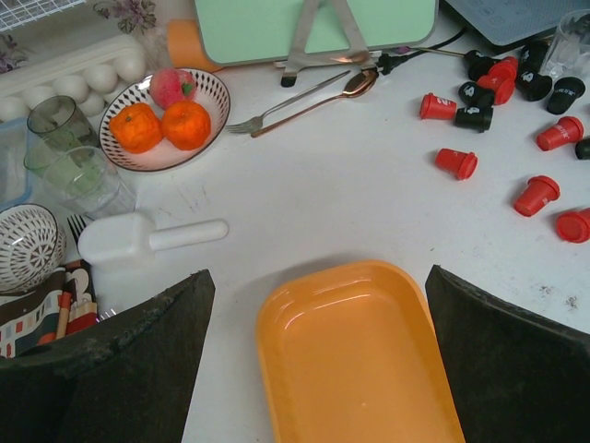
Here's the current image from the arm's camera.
The camera is separated from the surface at column 185, row 116 by 50.3 centimeters.
The camera sees the surface at column 442, row 383 at a depth of 35.1 centimeters.
The surface at column 68, row 132 sits 51.3 centimeters from the camera.
The distance from the camera to the surface at column 21, row 205 is 45.8 centimeters.
Comparing how far the surface at column 254, row 304 and the surface at column 103, row 134 are from the camera, the nearer is the surface at column 254, row 304.
